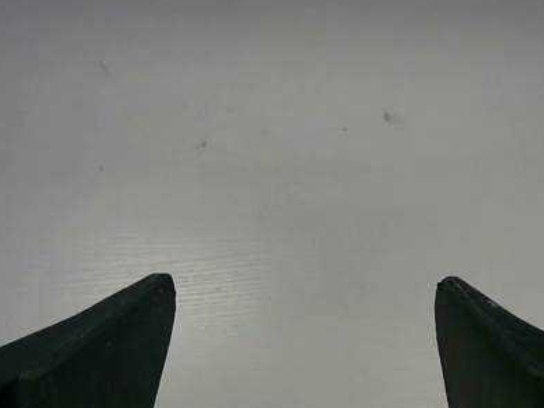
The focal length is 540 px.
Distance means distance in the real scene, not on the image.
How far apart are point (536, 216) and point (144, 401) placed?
0.48 metres

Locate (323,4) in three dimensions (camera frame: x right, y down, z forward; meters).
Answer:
(0.059, -0.225, 0.617)

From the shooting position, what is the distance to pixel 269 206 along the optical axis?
50.3 cm

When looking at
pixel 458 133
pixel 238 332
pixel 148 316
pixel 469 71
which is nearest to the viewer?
pixel 148 316

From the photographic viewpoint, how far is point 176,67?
1.859ft

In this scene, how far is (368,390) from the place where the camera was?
0.43m

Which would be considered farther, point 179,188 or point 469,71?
point 469,71

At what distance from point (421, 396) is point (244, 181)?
0.808 feet

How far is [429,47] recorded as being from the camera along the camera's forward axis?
599 millimetres

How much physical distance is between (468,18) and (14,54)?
494 millimetres

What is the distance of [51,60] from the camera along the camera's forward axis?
56.1 cm

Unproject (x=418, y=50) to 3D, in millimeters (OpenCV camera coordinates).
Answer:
(164, -171, 597)

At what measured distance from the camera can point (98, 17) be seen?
58.9cm

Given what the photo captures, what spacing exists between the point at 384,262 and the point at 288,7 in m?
0.31

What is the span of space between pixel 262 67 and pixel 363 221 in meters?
0.20

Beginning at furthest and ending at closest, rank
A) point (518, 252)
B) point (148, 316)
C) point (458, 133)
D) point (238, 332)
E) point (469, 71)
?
point (469, 71)
point (458, 133)
point (518, 252)
point (238, 332)
point (148, 316)

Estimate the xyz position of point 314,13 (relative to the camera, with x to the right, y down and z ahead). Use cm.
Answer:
(4.9, -21.3, 61.1)

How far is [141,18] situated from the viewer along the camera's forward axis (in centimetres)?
59.2

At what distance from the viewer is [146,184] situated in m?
0.51

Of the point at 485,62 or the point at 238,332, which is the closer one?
the point at 238,332

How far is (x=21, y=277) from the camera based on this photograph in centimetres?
46.2

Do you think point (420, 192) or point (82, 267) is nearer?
point (82, 267)
